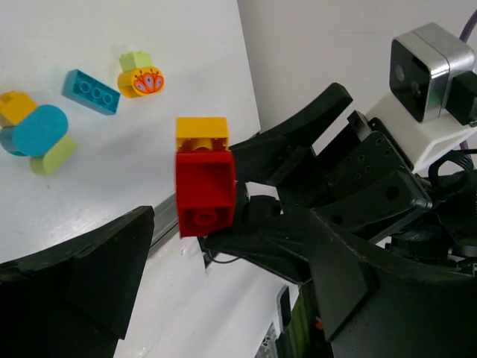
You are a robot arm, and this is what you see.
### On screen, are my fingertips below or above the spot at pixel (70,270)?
The fingertips appear above the spot at pixel (70,270) in the 2D image.

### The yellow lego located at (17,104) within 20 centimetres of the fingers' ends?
No

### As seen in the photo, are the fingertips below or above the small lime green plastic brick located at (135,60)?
In the photo, the fingertips are below the small lime green plastic brick located at (135,60).

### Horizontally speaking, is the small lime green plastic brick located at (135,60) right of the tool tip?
No

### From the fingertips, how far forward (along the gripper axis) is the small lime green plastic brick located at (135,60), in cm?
About 30.7 centimetres, forward only.

